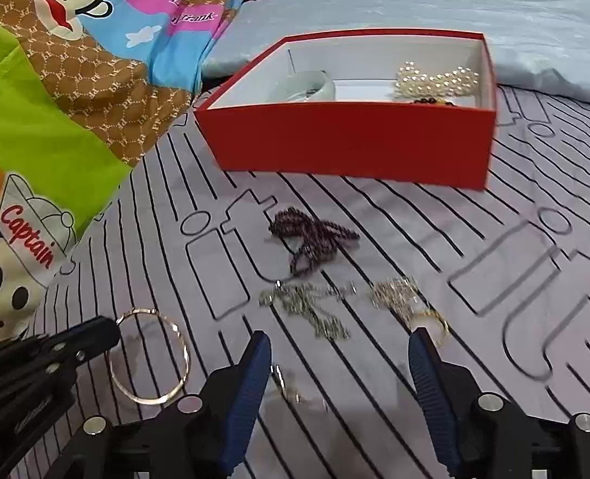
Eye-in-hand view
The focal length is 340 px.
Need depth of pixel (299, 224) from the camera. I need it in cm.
22.8 cm
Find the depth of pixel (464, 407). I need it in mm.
69 mm
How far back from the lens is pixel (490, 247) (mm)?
181 mm
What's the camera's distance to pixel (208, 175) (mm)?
303 mm
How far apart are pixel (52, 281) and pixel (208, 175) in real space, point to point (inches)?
8.0 in
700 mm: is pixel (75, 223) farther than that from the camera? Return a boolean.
False
